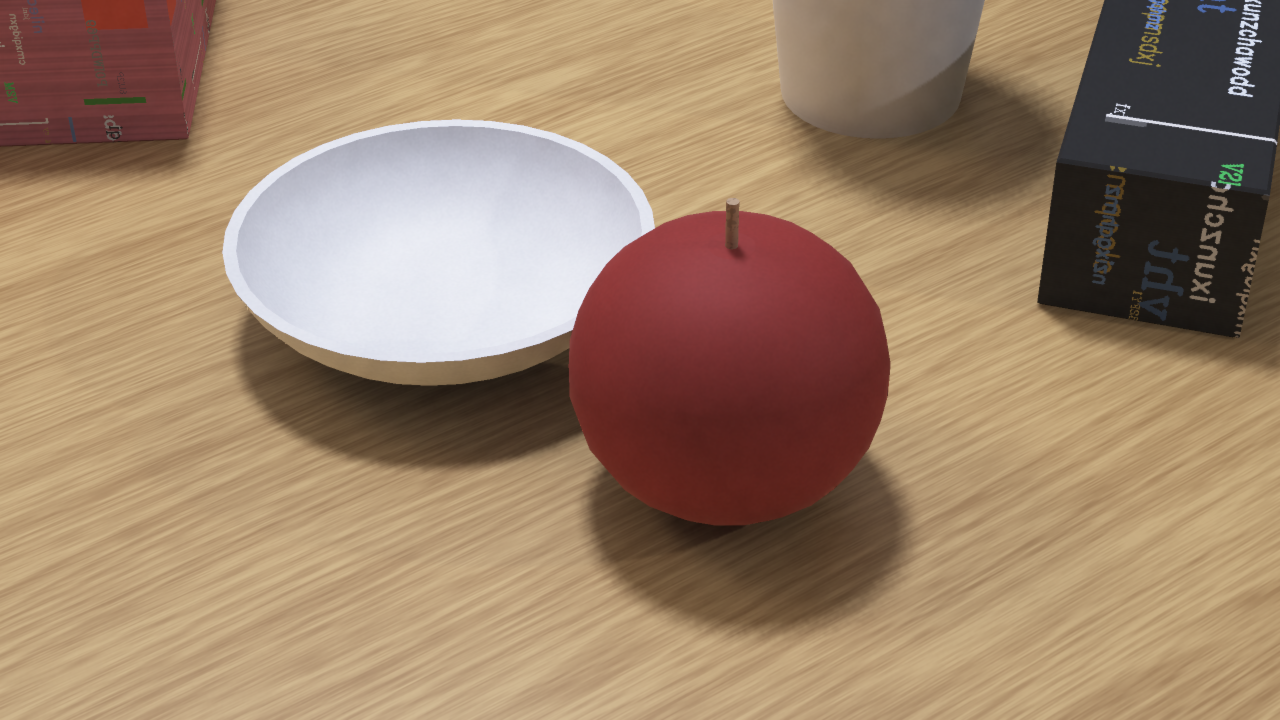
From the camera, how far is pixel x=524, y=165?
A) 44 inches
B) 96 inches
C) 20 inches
C) 20 inches
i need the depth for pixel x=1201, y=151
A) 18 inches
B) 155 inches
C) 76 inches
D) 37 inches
A) 18 inches
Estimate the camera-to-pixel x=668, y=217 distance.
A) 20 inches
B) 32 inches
A) 20 inches
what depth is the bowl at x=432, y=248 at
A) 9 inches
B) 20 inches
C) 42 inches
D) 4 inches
B) 20 inches
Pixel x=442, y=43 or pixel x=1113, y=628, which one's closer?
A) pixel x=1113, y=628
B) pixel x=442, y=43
A) pixel x=1113, y=628
